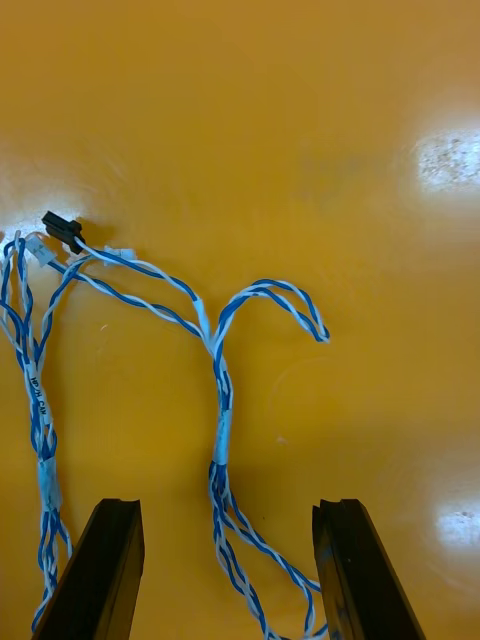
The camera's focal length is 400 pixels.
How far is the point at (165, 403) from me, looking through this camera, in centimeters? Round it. Around 13 centimeters.
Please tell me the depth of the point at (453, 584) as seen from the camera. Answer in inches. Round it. Around 5 inches.
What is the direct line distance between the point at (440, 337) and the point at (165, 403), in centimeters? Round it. Around 9 centimeters.
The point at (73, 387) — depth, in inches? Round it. Around 5 inches.
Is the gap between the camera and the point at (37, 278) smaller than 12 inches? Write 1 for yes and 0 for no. 1
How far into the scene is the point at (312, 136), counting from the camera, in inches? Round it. Around 4 inches.
